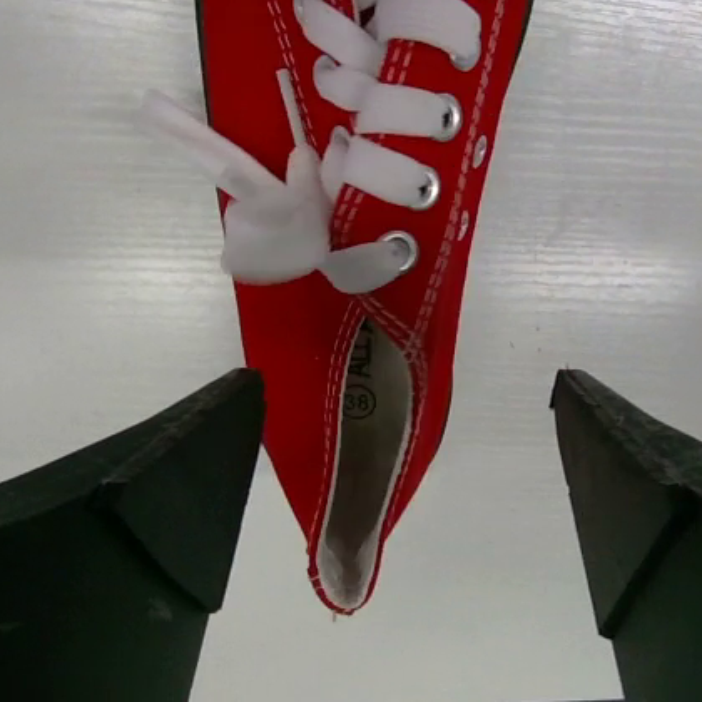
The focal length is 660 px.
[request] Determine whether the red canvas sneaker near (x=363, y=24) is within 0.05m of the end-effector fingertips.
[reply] No.
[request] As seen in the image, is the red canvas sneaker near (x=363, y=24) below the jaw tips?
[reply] No.
